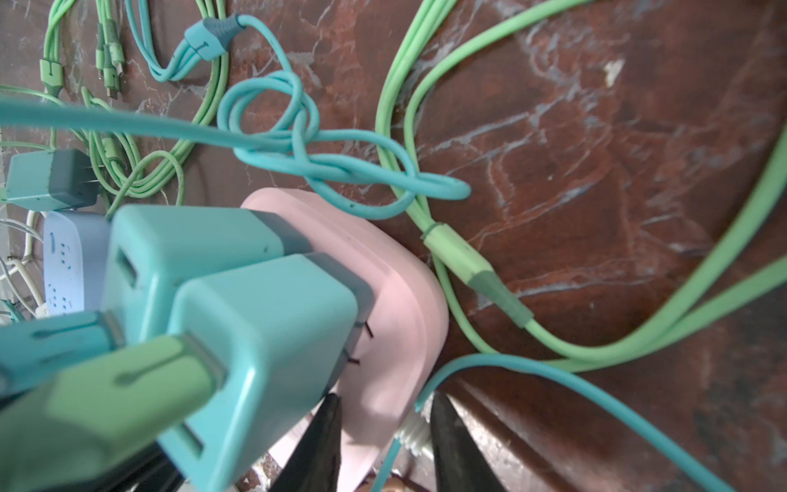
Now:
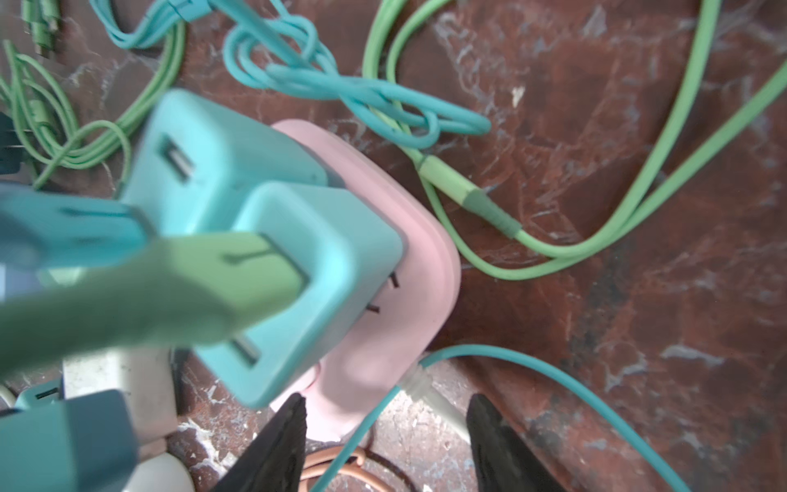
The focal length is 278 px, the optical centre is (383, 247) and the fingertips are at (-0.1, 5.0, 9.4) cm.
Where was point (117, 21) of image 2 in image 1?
[157, 57]
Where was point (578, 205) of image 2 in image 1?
[714, 206]
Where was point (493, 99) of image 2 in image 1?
[578, 81]
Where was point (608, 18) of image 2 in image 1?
out of view
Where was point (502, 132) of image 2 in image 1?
[593, 119]
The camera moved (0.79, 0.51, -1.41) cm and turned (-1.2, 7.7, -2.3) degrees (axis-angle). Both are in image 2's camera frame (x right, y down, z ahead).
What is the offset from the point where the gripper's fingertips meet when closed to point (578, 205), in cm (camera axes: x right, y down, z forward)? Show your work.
In image 1: (714, 206)
Lens distortion: small
Without the rotation = (714, 206) rotated by (1.2, -7.7, 2.3) degrees = (638, 217)
Shift in x = 638 - 578 = 60 px
Pixels from centre = 638 - 383 = 255 px
Depth = (focal length * move right - pixels from centre * move ahead) / shift = (278 * 0.79 - 255 * (-1.41)) / 60 = (219.62 - (-359.55)) / 60 = 579.17 / 60 = 9.7 cm
Right of the camera = (x - centre x) * depth / focal length = (578 - 383) * 9.7 / 278 = 6.8 cm
Down from the camera = (y - centre y) * depth / focal length = (205 - 247) * 9.7 / 278 = -1.5 cm
Offset = (right, down, depth) - fingertips = (6.8, -1.5, 9.7) - (-0.1, 5.0, 9.4) = (6.9, -6.5, 0.3) cm
If I closed now, would that point be between the fingertips? no
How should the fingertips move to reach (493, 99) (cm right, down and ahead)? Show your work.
In image 1: (578, 81)
Lens distortion: small
Without the rotation = (578, 81) rotated by (1.2, -7.7, 2.3) degrees = (535, 94)
Shift in x = 535 - 493 = 42 px
Pixels from centre = 535 - 383 = 152 px
Depth = (focal length * move right - pixels from centre * move ahead) / shift = (278 * 0.79 - 152 * (-1.41)) / 42 = (219.62 - (-214.32)) / 42 = 433.94 / 42 = 10.3 cm
Right of the camera ≈ 4.1 cm
Down from the camera ≈ -5.1 cm
Offset = (right, down, depth) - fingertips = (4.1, -5.1, 10.3) - (-0.1, 5.0, 9.4) = (4.2, -10.1, 0.9) cm
If I closed now, would that point be between the fingertips? no
